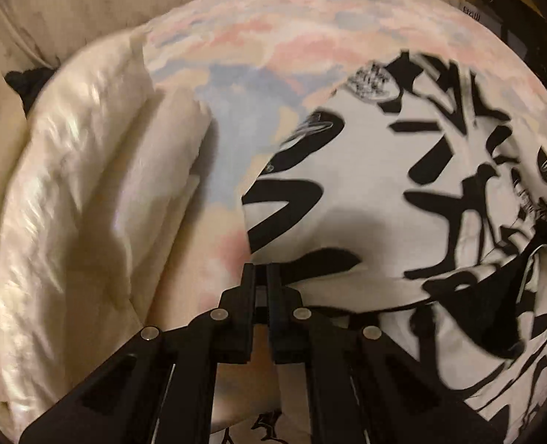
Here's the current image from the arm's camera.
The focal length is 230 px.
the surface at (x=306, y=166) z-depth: 15.5 cm.
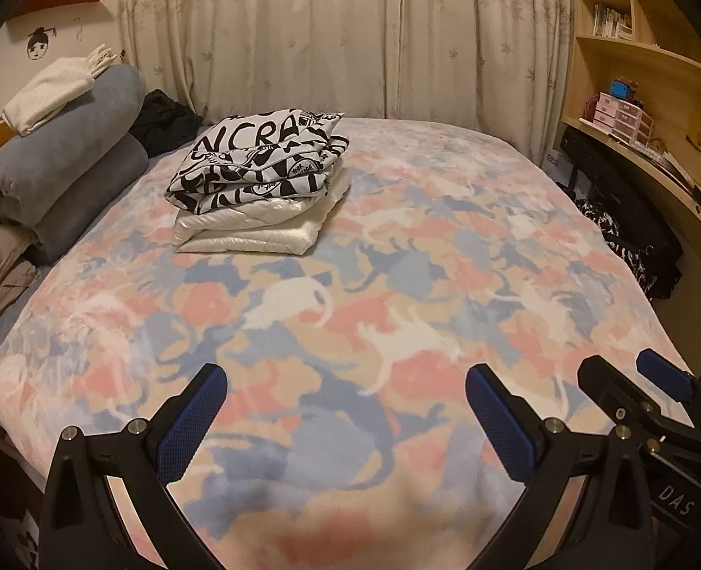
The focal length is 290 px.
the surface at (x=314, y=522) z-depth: 21.0 cm.
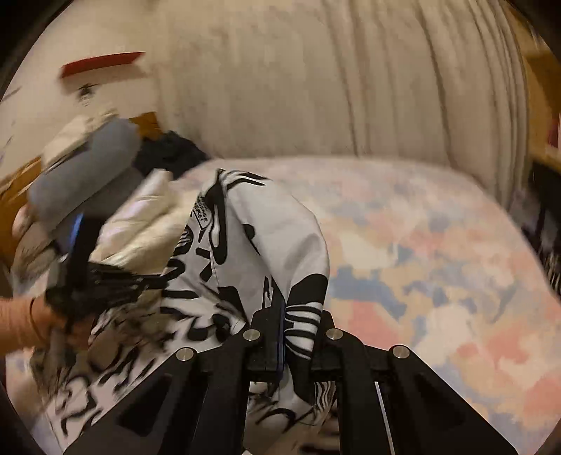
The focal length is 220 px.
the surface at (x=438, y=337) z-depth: 22.7 cm.
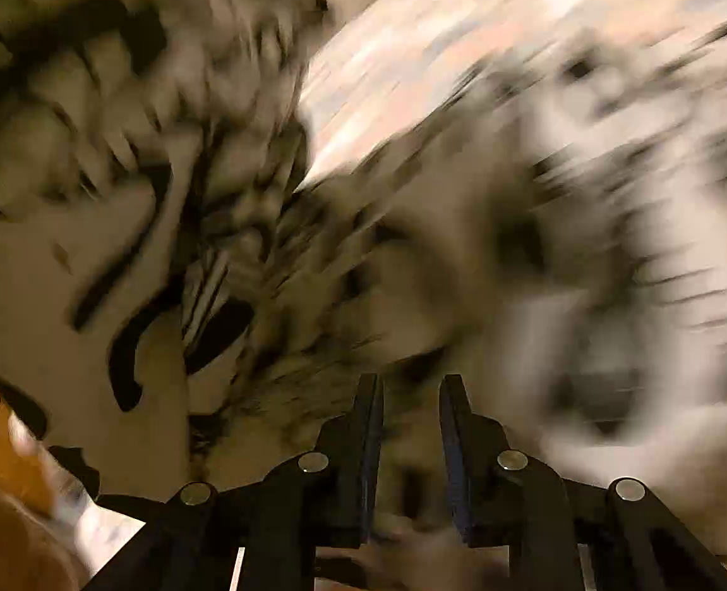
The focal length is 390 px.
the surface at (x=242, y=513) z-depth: 6.9 cm.
